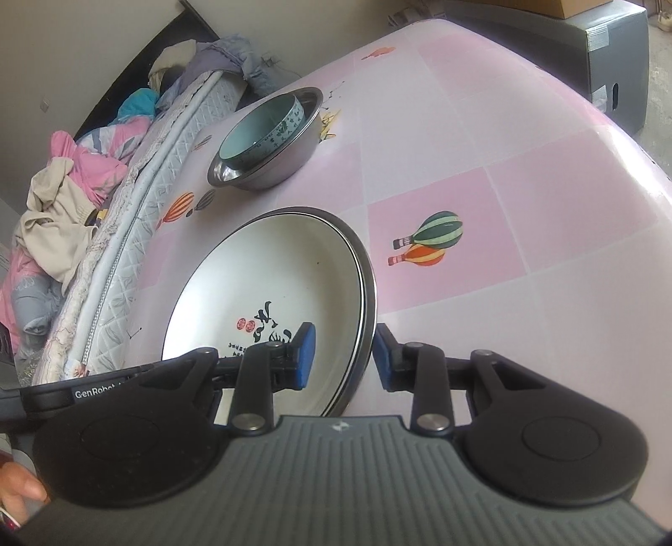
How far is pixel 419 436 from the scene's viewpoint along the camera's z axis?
53 millimetres

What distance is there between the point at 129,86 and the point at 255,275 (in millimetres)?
2064

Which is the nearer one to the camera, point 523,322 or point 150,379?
point 150,379

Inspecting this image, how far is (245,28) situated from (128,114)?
2.595 feet

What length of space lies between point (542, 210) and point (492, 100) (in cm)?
14.0

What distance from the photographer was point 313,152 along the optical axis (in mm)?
338

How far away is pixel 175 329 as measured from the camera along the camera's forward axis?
223mm

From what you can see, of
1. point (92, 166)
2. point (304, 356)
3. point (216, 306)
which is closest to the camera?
point (304, 356)

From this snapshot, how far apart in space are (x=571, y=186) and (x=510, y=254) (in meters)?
0.071

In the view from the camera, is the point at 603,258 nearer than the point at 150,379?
No

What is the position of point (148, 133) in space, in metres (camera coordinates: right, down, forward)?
(-0.827, -0.533, 1.092)

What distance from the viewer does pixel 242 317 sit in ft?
0.719

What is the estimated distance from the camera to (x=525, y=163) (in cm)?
19.4

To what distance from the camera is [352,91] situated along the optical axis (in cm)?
38.3

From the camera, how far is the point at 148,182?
761 mm

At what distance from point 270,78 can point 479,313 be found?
5.832 feet

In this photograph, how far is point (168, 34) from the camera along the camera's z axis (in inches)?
49.42

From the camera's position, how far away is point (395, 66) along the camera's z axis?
0.370 m

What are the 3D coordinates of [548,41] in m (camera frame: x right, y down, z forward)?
(0.460, -0.480, 0.453)

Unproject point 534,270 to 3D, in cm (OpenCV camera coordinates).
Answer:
(11.1, 0.7, 15.6)

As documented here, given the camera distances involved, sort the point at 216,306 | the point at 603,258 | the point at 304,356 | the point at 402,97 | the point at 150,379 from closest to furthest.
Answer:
the point at 150,379
the point at 304,356
the point at 603,258
the point at 216,306
the point at 402,97

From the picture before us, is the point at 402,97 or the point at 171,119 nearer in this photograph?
the point at 402,97

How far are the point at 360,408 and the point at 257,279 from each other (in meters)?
0.119
